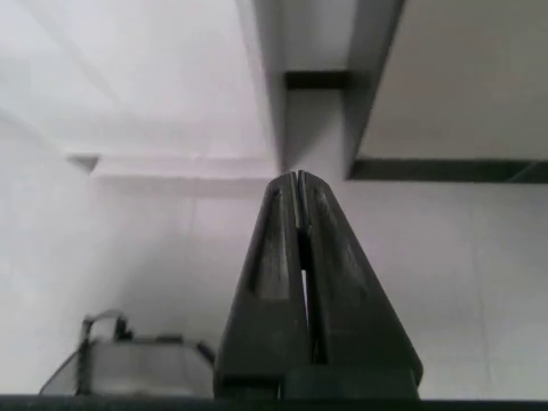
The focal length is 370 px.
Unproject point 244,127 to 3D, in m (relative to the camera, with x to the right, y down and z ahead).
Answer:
(-0.058, -0.154, 0.732)

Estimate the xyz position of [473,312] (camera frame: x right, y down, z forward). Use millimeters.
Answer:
(536, 288, 1006)

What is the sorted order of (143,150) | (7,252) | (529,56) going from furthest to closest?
(7,252), (143,150), (529,56)

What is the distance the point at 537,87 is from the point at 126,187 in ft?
3.545

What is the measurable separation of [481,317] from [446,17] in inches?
31.96

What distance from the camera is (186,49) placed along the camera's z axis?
0.548 meters

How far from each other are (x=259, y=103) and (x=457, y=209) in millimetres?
741

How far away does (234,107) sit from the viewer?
0.674 meters

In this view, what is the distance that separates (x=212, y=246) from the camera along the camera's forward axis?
3.676 ft

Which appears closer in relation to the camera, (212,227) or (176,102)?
(176,102)

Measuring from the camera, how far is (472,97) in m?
0.671

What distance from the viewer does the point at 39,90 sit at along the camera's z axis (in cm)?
65.2

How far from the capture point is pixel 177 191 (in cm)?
115.6

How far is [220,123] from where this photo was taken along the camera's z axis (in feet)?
2.383

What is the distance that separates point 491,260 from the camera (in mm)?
1047

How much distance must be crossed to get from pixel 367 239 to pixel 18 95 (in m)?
0.894

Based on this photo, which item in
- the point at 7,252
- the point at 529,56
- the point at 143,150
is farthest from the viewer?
the point at 7,252

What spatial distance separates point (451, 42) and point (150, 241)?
3.087 feet

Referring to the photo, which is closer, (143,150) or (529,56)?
(529,56)

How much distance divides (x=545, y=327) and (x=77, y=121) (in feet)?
4.055

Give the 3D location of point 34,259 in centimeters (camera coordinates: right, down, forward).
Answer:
(-74.5, 16.9, 115.1)

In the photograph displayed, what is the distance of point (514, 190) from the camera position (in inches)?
43.35

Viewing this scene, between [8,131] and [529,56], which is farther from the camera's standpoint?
[8,131]
